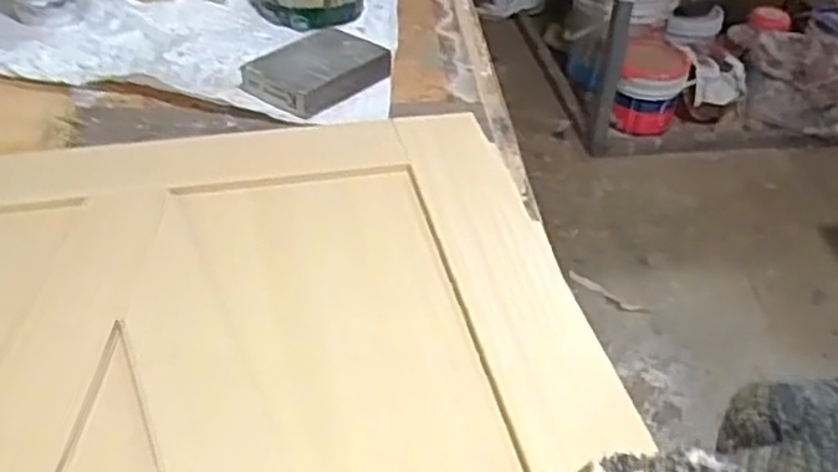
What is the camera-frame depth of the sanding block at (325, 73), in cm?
60.6
